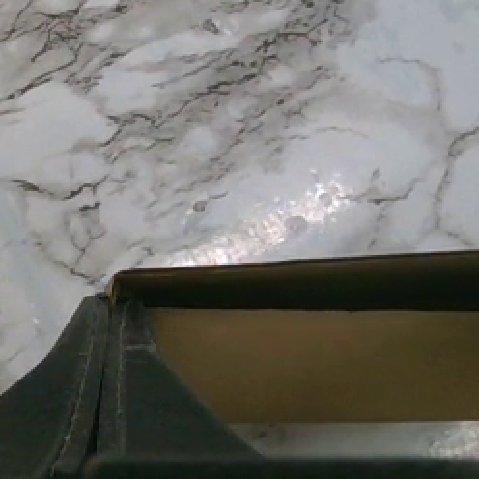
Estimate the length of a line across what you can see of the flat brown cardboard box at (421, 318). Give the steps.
Real size ≈ 3.6 cm
Endpoints: (419, 255), (425, 419)
Apparent size = √((425 - 419)² + (419 - 255)²) = 164 px
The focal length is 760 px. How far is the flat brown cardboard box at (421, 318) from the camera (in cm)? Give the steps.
Distance from the camera = focal length × real size / apparent size = 760 × 3.6 / 164 = 16.7 cm
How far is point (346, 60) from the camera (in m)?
0.28
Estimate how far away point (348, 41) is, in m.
0.29
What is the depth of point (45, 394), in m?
0.10
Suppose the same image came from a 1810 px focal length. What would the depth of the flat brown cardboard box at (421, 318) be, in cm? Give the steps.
Distance from the camera = focal length × real size / apparent size = 1810 × 3.6 / 164 = 39.7 cm
